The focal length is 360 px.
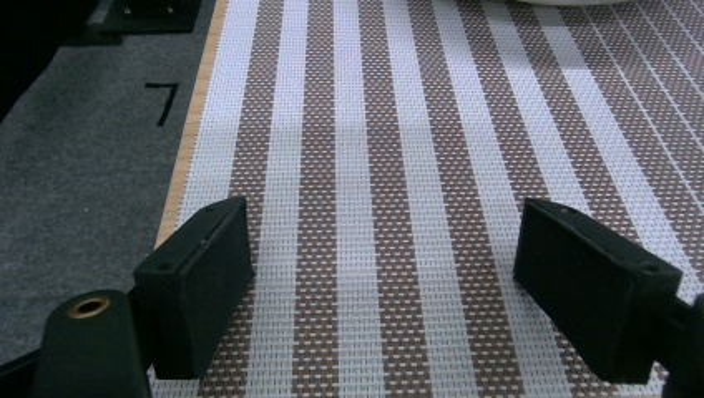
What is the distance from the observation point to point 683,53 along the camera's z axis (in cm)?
14.7

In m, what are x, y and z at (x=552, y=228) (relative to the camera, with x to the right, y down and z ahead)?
(0.043, 0.006, 0.076)

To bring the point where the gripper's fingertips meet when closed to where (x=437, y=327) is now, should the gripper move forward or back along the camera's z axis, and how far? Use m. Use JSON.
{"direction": "back", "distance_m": 0.018}

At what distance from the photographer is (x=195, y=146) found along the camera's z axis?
0.125 metres

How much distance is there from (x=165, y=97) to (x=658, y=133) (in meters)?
1.128

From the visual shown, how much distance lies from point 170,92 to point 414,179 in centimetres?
110.0

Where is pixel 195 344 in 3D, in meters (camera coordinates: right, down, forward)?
(-0.028, 0.026, 0.064)

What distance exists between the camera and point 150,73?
1.064m

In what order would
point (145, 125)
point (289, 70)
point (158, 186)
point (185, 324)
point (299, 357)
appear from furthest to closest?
1. point (145, 125)
2. point (158, 186)
3. point (289, 70)
4. point (299, 357)
5. point (185, 324)

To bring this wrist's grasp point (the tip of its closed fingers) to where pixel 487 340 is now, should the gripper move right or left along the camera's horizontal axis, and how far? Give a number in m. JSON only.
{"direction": "right", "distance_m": 0.026}

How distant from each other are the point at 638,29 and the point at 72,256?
99.1 cm

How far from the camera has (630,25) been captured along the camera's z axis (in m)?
0.156

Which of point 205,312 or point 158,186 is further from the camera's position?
point 158,186

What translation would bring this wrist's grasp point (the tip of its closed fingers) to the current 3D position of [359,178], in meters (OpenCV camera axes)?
(-0.007, -0.014, 0.005)

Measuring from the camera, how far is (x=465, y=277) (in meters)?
0.102

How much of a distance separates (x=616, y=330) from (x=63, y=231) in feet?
3.381

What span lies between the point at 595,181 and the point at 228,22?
15.9 cm

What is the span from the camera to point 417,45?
0.151m

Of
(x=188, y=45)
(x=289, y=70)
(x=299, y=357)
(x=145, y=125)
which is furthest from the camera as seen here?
(x=188, y=45)

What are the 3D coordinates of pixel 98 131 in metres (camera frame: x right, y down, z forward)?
(-0.678, -0.181, 0.957)

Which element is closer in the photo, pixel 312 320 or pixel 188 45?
pixel 312 320

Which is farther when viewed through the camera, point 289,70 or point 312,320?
point 289,70

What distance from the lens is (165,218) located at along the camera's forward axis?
11.3 cm

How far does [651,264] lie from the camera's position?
0.060 meters

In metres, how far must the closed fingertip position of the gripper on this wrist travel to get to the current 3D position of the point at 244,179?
0.047

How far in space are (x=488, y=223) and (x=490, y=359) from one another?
0.039 metres

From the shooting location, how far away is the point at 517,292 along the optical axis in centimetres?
10.0
